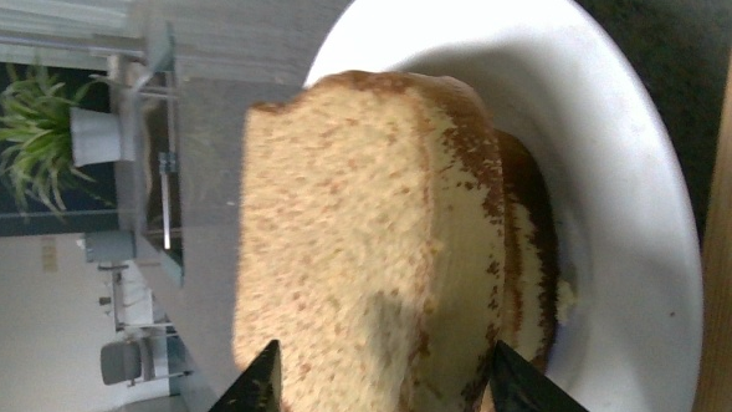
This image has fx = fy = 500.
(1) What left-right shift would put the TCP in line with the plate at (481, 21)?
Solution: right 3.1 cm
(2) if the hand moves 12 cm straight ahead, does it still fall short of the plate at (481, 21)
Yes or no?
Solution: no
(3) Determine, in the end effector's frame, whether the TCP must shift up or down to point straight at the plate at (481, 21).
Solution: up
